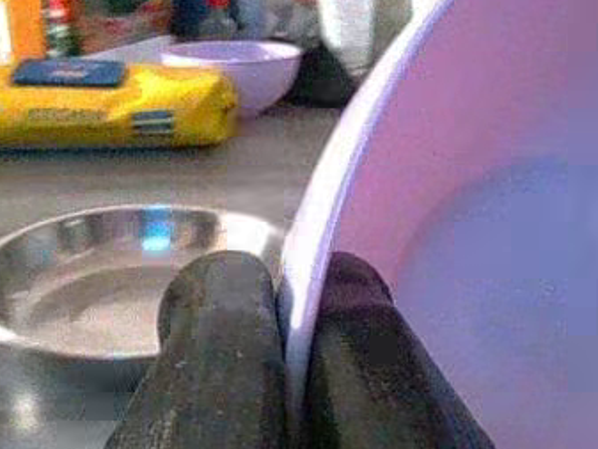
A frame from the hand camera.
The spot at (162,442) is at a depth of 5.9 cm.
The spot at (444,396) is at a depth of 6.7 cm.
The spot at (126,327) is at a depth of 30.9 cm.
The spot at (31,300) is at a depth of 31.6 cm.
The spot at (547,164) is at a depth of 13.3 cm.
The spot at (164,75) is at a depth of 57.7 cm.
